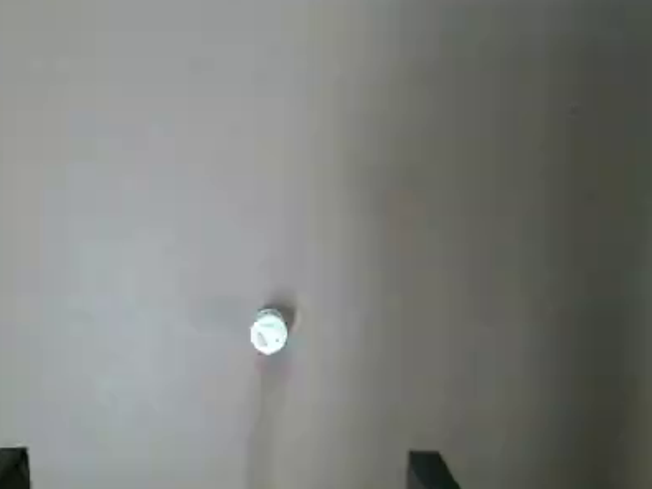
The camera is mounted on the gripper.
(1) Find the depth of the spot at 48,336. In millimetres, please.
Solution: About 614 mm.
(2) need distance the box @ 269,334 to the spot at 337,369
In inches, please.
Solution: About 4.0 in.
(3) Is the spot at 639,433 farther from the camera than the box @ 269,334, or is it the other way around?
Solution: The spot at 639,433.
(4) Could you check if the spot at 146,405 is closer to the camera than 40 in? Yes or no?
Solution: Yes.
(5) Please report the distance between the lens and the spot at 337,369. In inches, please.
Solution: About 25.4 in.
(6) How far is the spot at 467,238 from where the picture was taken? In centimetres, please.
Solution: About 64.0 cm.
